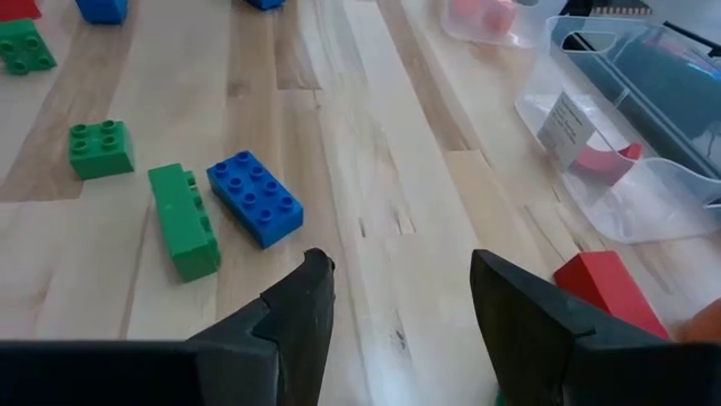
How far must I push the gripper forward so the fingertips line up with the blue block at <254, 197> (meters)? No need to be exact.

0.12 meters

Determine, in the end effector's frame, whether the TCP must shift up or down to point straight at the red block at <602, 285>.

down

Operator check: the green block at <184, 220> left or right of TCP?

left

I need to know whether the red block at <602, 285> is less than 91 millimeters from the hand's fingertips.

nope

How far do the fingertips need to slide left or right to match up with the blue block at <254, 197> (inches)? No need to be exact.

left by 3 inches

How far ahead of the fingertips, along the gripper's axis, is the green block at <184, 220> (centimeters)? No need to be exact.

9 centimeters

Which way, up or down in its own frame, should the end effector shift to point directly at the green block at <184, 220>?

down

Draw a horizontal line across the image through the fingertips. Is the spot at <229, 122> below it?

nope

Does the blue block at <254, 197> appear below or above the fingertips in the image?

above

